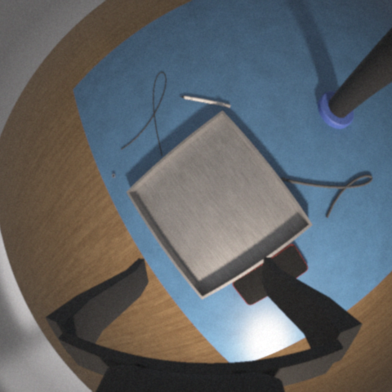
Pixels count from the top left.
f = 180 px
Operator: Depth of the spot at pixel column 114, row 180 from the viewer? Give it in centimetres.
Robot: That's 43.7 cm.
Operator: Depth of the phone at column 252, row 278 from the viewer? Give it in centimetres.
Robot: That's 33.8 cm.
Operator: Depth of the pen at column 206, row 101 from the viewer? Give it in centimetres.
Robot: That's 37.2 cm.
